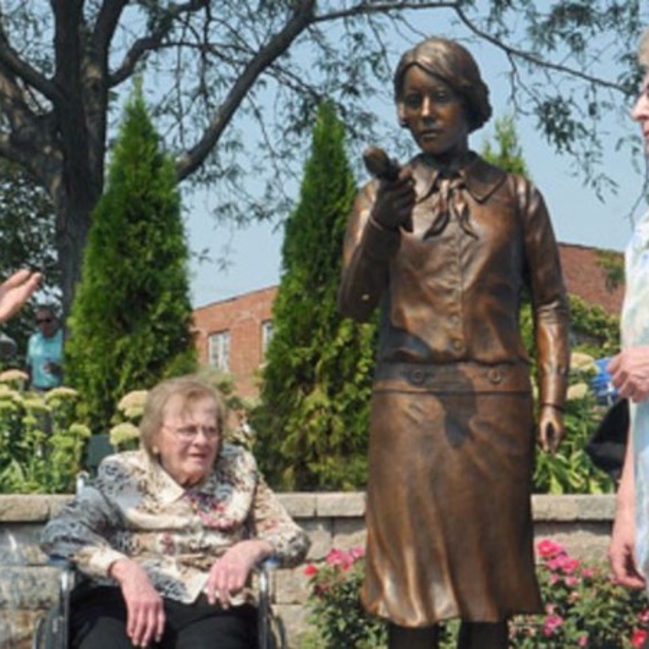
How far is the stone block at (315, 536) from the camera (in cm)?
679.7
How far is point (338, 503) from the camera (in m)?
6.80
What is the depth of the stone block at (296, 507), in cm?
676.2
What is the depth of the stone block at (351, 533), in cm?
683.6
